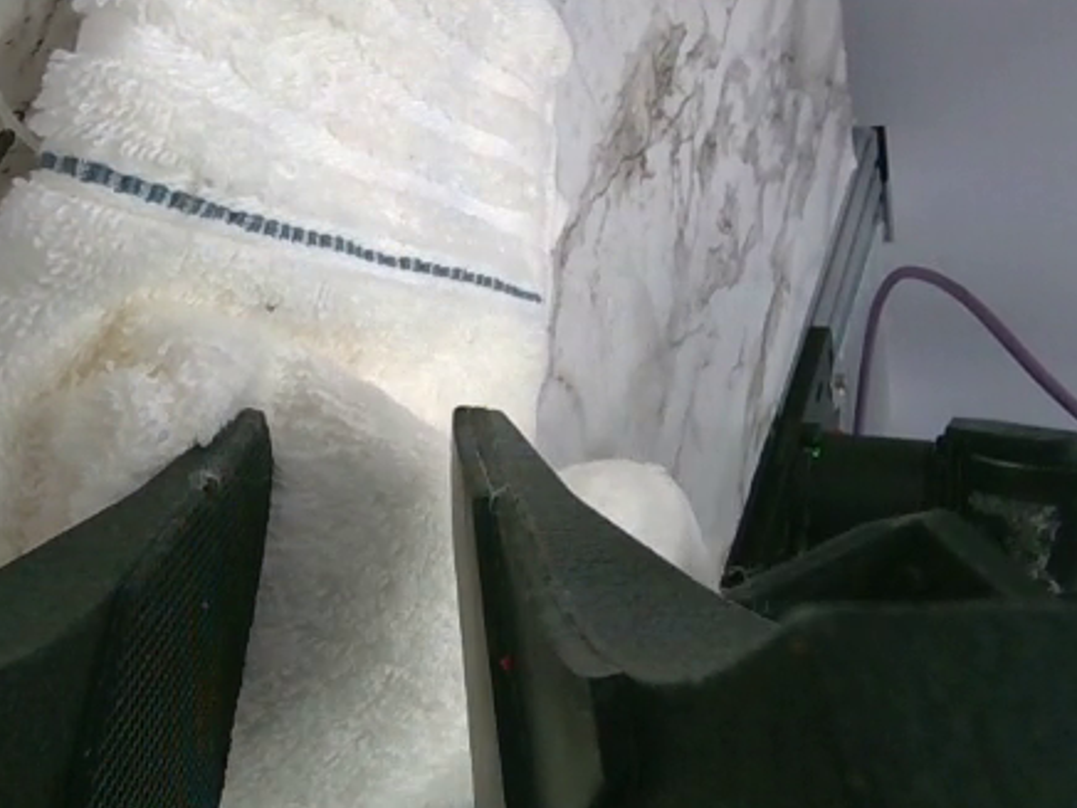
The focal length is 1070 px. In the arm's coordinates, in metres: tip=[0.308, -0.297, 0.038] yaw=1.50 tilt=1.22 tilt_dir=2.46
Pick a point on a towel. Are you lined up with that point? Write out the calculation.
Towel: pixel (275, 233)
Spot straight below the gripper: (336, 429)
Offset right in the image ≈ -0.001 m
Offset up in the image ≈ 0.028 m
Image right, in the arm's axes = (cos(yaw), sin(yaw)) = (cos(1.50), sin(1.50)) = (0.071, 0.997)
Image up, in the arm's axes = (-sin(yaw), cos(yaw)) = (-0.997, 0.071)
Move = offset right × image right + offset up × image up = -0.001 × (0.071, 0.997) + 0.028 × (-0.997, 0.071) = (-0.028, 0.001) m
Goal = tip + move = (0.308, -0.297) + (-0.028, 0.001) = (0.280, -0.296) m
Distance to move = √((-0.028)² + 0.001²) = 0.028 m
Lined up (within 0.02 m)? 0.028 ≥ 0.02, so no
